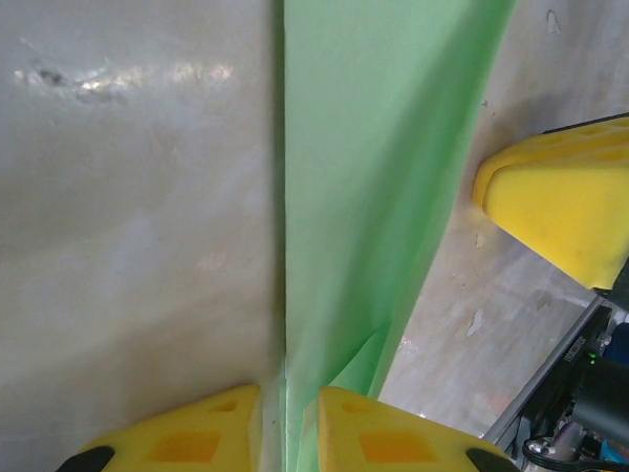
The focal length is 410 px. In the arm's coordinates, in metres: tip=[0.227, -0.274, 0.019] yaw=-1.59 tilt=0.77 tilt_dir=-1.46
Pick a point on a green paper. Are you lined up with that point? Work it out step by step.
Green paper: at (385, 78)
Spot straight below the gripper: (273, 394)
Gap right in the picture ≈ 0.032 m
Gap up in the picture ≈ 0.070 m
Picture right, in the arm's axes = (cos(yaw), sin(yaw)) = (cos(-1.59), sin(-1.59)) = (-0.019, -1.000)
Picture up, in the arm's axes = (-sin(yaw), cos(yaw)) = (1.000, -0.019)
Move = gap right × picture right + gap up × picture up = 0.032 × (-0.019, -1.000) + 0.070 × (1.000, -0.019) = (0.069, -0.033) m
Goal = tip + move = (0.227, -0.274) + (0.069, -0.033) = (0.296, -0.307) m
Length of the move = √(0.069² + (-0.033)²) = 0.076 m
Lined up (within 0.02 m)? 0.076 ≥ 0.02, so no
